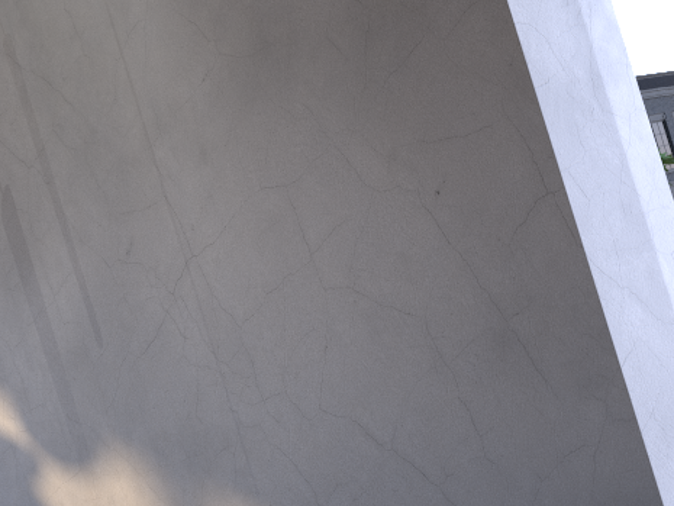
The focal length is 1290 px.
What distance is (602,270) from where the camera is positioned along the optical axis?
137 inches

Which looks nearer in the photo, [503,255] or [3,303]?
[503,255]

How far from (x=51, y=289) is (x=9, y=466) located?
1.01 metres

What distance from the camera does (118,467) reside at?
5.14 m

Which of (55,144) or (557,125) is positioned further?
(55,144)

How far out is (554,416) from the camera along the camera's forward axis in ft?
11.8

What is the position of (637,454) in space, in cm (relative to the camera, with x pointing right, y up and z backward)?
(80, -54, -343)

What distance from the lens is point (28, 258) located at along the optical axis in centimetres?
533

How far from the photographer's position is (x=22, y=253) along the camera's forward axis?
5357 millimetres

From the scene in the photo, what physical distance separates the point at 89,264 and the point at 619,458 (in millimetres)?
2397

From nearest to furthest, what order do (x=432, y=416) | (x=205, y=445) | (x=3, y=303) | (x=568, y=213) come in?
1. (x=568, y=213)
2. (x=432, y=416)
3. (x=205, y=445)
4. (x=3, y=303)

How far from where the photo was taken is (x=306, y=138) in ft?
13.4

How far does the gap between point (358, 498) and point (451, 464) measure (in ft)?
1.46

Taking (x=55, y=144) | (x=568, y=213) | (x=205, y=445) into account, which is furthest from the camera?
(x=55, y=144)

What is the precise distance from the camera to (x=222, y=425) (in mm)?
4627

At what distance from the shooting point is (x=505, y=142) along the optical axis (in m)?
3.56

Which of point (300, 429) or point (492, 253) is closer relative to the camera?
point (492, 253)

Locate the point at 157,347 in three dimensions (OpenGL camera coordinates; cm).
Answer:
(-68, -36, -482)

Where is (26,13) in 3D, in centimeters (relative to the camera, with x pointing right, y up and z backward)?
(-120, 92, -503)

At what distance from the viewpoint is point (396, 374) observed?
399cm

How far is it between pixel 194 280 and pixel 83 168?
72 cm

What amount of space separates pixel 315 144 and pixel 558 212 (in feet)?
3.00

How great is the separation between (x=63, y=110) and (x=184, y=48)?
0.79m
